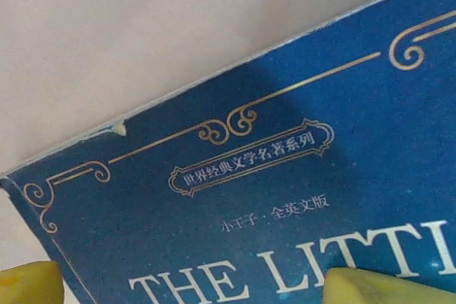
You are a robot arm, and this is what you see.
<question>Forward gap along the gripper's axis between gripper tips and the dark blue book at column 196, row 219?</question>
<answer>Around 1.1 centimetres</answer>
